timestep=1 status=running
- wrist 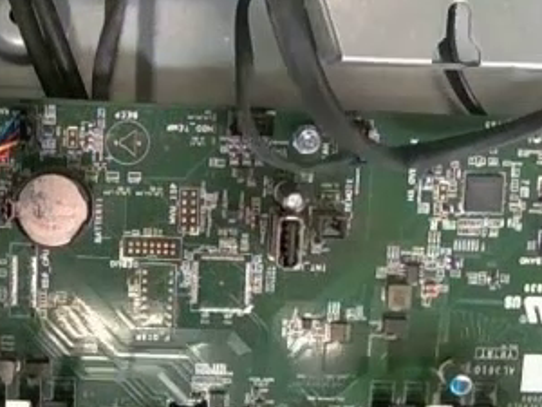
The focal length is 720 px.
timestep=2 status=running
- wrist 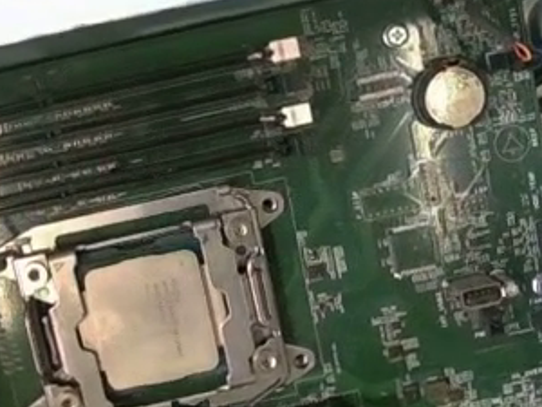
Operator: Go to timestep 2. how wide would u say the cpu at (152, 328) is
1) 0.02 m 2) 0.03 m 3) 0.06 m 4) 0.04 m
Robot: 4
